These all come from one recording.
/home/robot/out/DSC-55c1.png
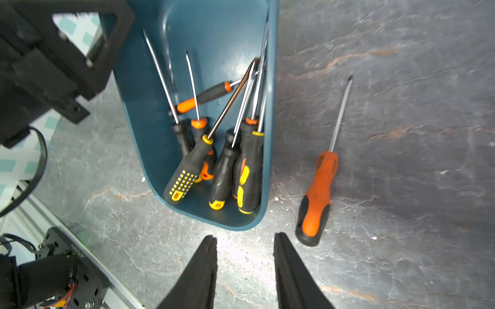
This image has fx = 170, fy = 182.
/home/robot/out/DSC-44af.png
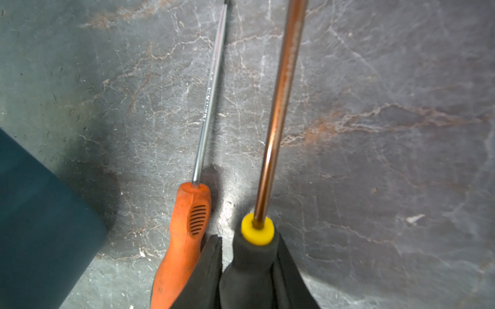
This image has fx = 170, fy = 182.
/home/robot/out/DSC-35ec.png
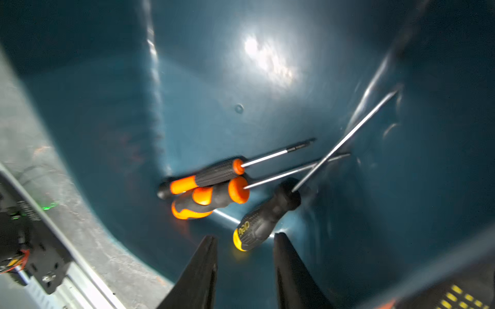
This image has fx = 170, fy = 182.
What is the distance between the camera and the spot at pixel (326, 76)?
About 3.4 in.

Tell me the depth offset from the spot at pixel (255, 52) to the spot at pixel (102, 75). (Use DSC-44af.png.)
by 1.5 in

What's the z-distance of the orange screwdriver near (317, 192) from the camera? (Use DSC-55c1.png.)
7.5 in, roughly.

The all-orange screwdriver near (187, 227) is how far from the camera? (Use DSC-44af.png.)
3.6 in.

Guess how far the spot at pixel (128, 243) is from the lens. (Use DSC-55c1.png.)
The camera is 11.7 in from the spot at pixel (128, 243).

